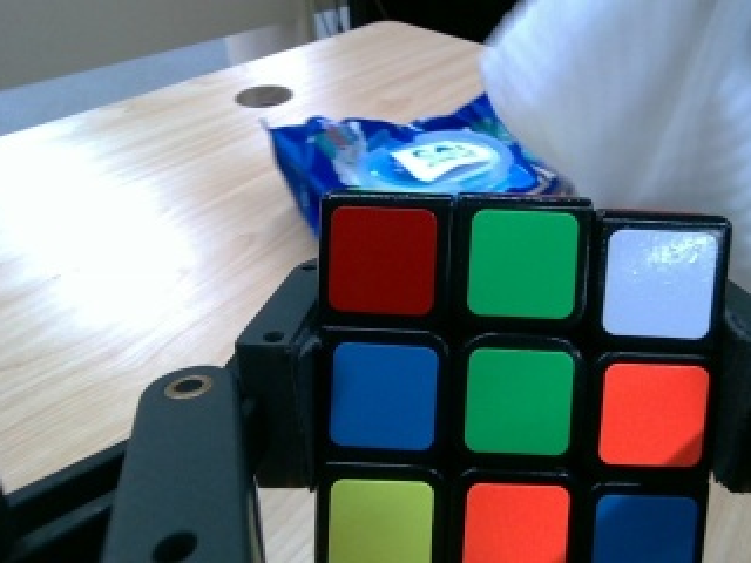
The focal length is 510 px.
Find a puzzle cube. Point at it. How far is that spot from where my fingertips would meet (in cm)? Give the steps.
Where the fingertips would meet: at (491, 310), depth ≈ 11.2 cm
Puzzle cube: at (519, 376), depth ≈ 7.7 cm
Ahead = object depth - fingertip depth = 7.7 - 11.2 = -3.5 cm
Right of the fingertips ≈ 0.1 cm
Down from the fingertips ≈ 0.8 cm
Distance = sqrt(ahead^2 + right^2 + down^2) = sqrt((-3.5)^2 + 0.1^2 + 0.8^2) = 3.6 cm
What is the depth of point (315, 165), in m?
0.266
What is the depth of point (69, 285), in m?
0.264
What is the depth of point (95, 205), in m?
0.318
